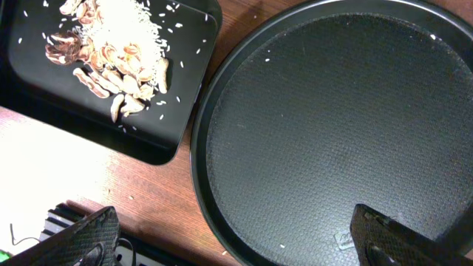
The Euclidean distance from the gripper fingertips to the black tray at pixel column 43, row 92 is 33.1 centimeters.
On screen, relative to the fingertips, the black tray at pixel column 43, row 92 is higher.
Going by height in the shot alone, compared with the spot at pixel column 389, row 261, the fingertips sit higher.
